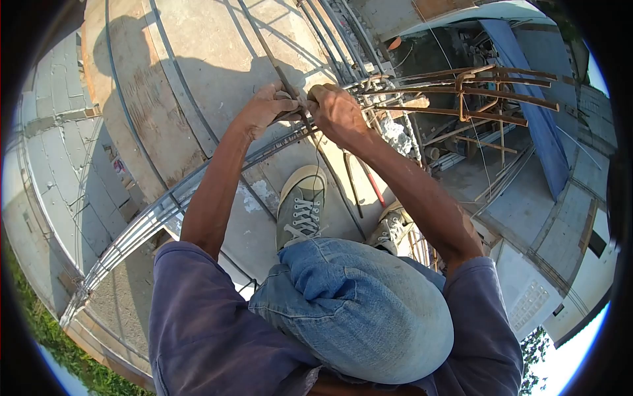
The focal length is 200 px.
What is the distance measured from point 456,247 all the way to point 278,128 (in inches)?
16.16

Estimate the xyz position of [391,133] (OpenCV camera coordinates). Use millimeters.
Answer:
(201, -172, 480)

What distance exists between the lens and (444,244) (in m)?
0.234

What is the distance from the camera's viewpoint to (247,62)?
347mm

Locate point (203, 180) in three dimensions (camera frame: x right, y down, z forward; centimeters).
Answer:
(-17.4, -3.1, 28.6)

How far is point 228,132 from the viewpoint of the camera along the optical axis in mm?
291

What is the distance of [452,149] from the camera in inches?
187.54

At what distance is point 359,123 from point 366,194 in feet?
0.868

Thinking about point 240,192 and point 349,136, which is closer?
point 349,136

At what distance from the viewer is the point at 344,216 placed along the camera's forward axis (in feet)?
1.754

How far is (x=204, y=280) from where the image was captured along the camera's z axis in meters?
0.205

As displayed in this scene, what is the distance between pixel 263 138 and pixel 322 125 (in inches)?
7.43

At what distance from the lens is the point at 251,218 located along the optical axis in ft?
1.630

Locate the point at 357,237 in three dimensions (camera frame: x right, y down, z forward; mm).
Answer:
(120, 105, 551)

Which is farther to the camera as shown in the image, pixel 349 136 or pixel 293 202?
pixel 293 202

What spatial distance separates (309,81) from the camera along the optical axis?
38.9 cm

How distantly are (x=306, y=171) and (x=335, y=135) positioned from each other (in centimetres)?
15.0

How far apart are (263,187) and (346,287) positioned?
0.350m

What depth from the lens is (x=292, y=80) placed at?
1.251 ft

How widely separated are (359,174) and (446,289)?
34.3 centimetres
